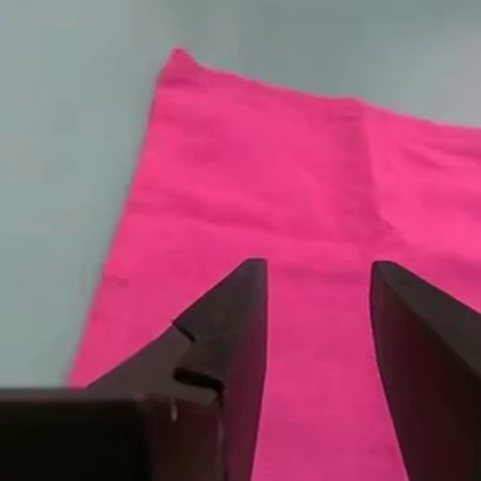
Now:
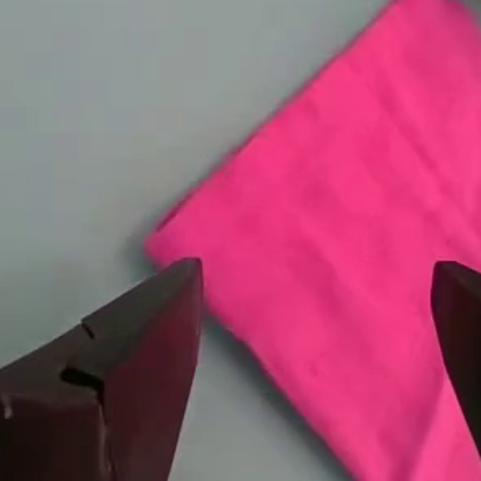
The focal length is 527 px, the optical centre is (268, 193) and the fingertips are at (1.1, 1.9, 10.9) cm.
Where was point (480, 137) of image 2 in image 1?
[301, 161]
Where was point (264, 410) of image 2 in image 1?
out of view
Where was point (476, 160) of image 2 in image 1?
[311, 181]
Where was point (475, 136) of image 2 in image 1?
[295, 164]
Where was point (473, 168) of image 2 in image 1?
[313, 190]
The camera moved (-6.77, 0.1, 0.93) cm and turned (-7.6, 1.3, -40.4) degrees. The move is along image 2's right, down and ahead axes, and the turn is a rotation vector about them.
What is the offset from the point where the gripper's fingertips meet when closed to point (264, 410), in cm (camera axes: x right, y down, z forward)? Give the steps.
Match in image 1: out of view, so can't triangulate
Estimated depth ≈ 15.2 cm
Right of the camera = (x − centre x) × depth / focal length = (264 − 268) × 15.2 / 527 = -0.1 cm
Down from the camera = (y − centre y) × depth / focal length = (410 − 193) × 15.2 / 527 = 6.3 cm
From the fingertips = (right, down, depth) − fingertips = (-0.1, 6.3, 15.2) − (1.1, 1.9, 10.9) = (-1.2, 4.4, 4.3) cm
If I closed now, would that point be between the fingertips? no
